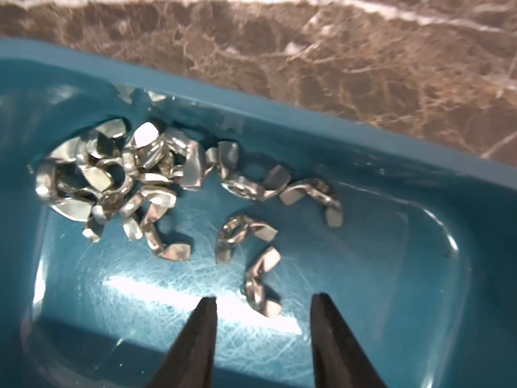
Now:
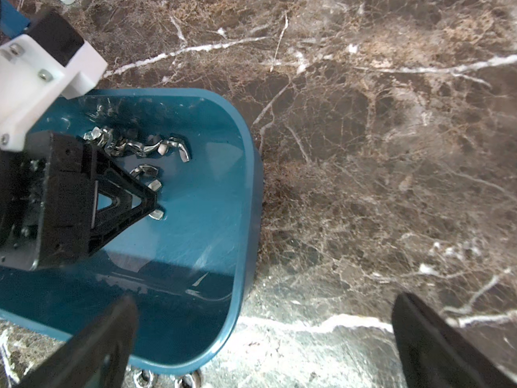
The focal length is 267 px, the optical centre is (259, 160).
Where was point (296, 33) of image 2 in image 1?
out of view
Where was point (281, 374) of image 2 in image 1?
out of view
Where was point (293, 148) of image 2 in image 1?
hidden
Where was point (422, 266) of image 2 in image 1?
out of view
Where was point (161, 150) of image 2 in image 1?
[290, 197]
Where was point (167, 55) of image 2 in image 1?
[301, 0]
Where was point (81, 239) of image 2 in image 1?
moved
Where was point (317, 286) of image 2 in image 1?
out of view
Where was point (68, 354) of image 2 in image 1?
on the gripper
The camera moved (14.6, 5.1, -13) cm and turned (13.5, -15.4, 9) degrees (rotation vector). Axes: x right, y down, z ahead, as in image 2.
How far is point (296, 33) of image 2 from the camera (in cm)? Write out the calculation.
Same point in image 1: out of view, so can't triangulate
Depth ≈ 23.8 cm
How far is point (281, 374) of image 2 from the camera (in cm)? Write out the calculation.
Same point in image 1: out of view, so can't triangulate
Depth ≈ 19.9 cm
